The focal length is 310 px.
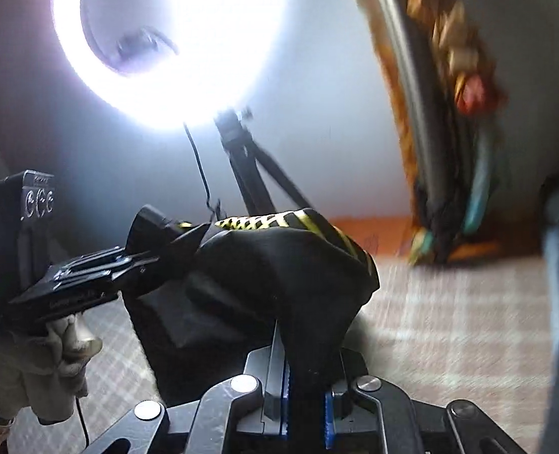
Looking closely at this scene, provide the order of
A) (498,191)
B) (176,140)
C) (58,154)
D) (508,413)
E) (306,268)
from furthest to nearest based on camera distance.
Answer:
(58,154) → (176,140) → (498,191) → (508,413) → (306,268)

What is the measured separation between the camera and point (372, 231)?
0.39 m

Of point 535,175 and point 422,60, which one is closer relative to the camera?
point 422,60

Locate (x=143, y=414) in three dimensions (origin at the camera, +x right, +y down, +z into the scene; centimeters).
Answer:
(-3.5, 4.7, 6.3)

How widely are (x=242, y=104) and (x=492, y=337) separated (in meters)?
0.35

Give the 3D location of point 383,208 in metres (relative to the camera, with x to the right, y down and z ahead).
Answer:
(0.143, -0.026, 0.413)

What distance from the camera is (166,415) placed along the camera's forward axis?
65 millimetres

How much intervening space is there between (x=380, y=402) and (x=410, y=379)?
19.6 cm

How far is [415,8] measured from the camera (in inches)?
7.61

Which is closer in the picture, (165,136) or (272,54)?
(272,54)

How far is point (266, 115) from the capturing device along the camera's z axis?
40.0 centimetres

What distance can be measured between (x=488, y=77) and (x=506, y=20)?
0.288 ft

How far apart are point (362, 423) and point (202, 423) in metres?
0.04

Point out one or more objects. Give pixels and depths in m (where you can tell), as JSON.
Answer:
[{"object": "plaid cloth", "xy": [456, 325], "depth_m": 0.239}, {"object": "folded colourful stand", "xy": [441, 108], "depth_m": 0.245}, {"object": "black fabric", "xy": [275, 280], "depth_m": 0.107}, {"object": "bright ring light", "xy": [170, 12]}]

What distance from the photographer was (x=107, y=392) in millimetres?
338

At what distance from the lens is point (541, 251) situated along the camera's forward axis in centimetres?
24.5

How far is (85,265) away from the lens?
182mm

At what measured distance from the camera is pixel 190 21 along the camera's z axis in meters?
0.29
